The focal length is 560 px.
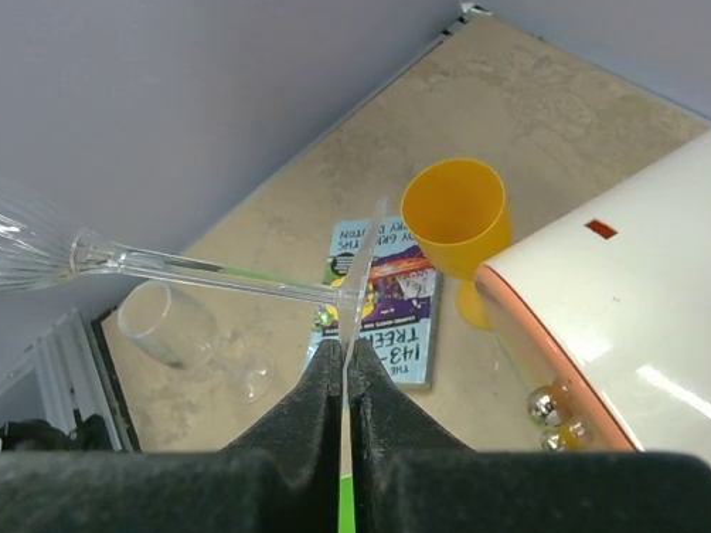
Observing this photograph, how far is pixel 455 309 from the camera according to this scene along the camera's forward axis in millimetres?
577

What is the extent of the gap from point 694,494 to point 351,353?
0.102 metres

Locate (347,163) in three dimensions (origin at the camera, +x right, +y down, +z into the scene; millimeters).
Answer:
(-11, -137, 752)

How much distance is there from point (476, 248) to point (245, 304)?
0.363 meters

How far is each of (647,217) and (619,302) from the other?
0.054m

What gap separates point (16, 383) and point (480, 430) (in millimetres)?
679

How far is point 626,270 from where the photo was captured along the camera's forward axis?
0.267 meters

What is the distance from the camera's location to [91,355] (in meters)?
0.761

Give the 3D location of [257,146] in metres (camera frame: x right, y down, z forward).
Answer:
(-0.143, -0.173, 0.812)

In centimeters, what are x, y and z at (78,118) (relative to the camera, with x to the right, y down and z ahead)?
(-33.1, -17.7, 66.3)

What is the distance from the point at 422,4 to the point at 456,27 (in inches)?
2.33

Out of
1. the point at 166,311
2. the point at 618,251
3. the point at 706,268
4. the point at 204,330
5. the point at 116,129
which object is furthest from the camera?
the point at 116,129

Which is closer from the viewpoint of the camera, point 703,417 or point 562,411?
point 703,417

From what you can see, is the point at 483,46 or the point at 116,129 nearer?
the point at 116,129

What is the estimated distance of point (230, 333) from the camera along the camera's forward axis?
684mm

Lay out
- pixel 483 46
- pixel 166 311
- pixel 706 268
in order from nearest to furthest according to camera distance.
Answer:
1. pixel 706 268
2. pixel 166 311
3. pixel 483 46

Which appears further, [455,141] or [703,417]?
[455,141]

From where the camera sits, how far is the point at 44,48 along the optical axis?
60.5 cm

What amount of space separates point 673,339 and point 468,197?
25.9cm

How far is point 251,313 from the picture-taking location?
686mm

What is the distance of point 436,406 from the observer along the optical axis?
1.744 ft

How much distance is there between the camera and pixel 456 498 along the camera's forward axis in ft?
0.104

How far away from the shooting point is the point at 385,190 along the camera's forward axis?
70.0 cm
